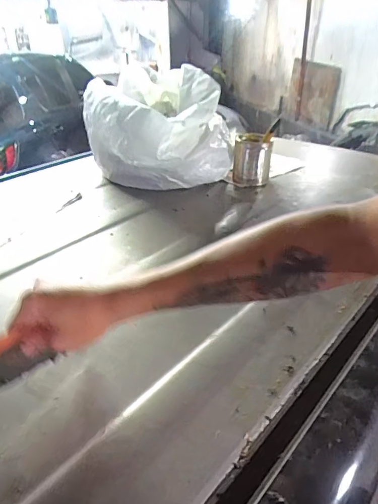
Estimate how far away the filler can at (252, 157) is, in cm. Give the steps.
Endpoints: (252, 133), (252, 187)
Physical size ≈ 14.0 cm
Size in the image = 187 − 133 = 54 px
Focal length ≈ 390 px
Distance = focal length × physical size / size in the image = 390 × 14.0 / 54 = 101.1 cm
